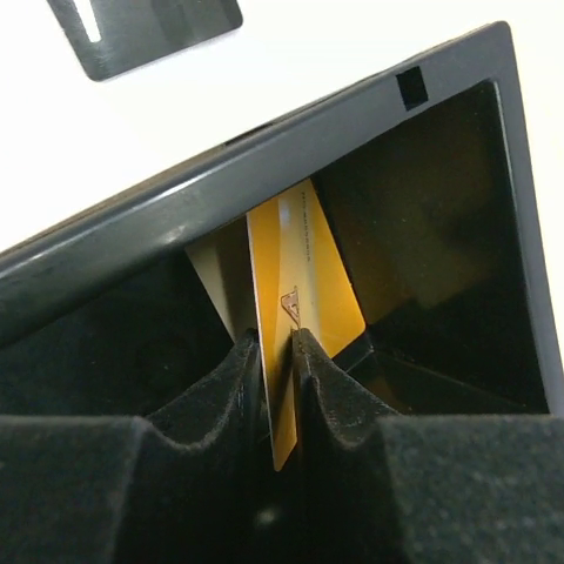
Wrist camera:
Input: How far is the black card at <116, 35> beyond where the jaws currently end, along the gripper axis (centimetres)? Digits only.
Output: 5
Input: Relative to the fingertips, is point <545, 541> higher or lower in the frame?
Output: lower
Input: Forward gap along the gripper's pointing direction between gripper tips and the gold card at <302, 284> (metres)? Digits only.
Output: 0.02
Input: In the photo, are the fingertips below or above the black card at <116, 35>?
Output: below
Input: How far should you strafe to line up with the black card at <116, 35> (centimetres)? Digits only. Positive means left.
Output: 4
